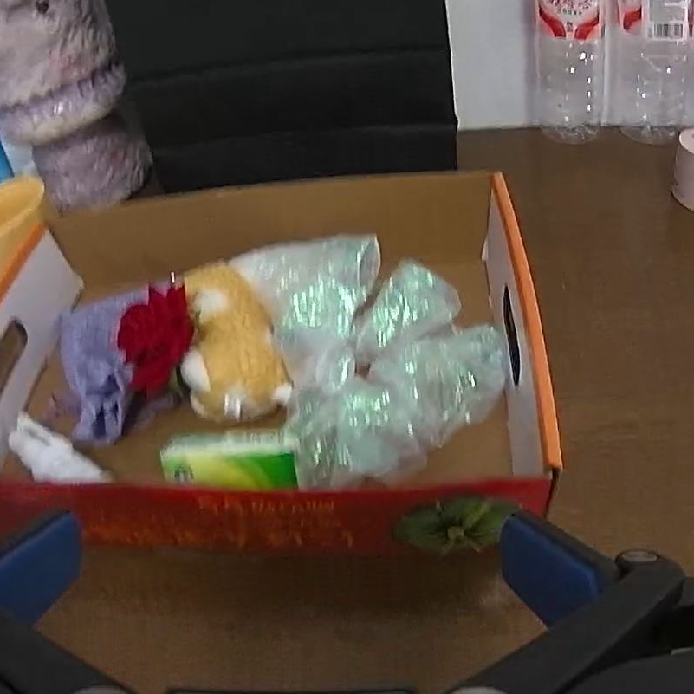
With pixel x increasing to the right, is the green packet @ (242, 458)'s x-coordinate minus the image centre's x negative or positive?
negative
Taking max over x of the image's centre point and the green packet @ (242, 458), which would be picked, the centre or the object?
the centre
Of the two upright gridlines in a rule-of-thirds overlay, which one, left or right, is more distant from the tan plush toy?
right
